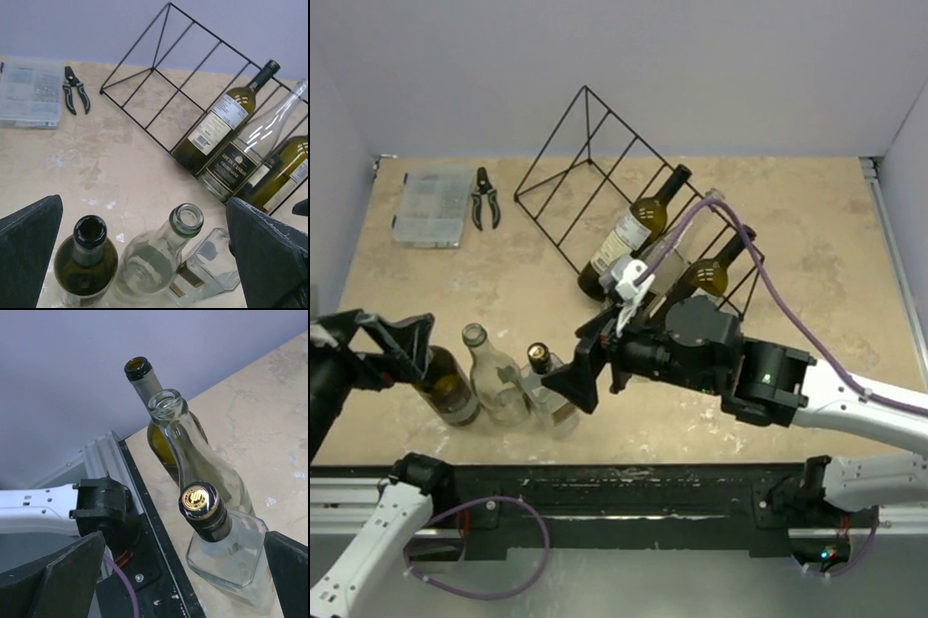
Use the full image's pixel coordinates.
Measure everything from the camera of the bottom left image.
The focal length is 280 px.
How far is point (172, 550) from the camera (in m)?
0.476
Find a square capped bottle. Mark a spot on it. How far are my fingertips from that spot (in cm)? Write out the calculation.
Where the fingertips would meet: at (183, 536), depth ≈ 14.6 cm
Square capped bottle: at (219, 534), depth ≈ 20.6 cm
Ahead = object depth − fingertip depth = 20.6 − 14.6 = 6.0 cm
Right of the fingertips ≈ 2.5 cm
Down from the fingertips ≈ 1.4 cm
Straight-line distance = √(ahead² + right² + down²) = √(6.0² + 2.5² + 1.4²) = 6.6 cm
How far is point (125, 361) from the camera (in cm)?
59.9
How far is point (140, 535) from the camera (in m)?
0.498
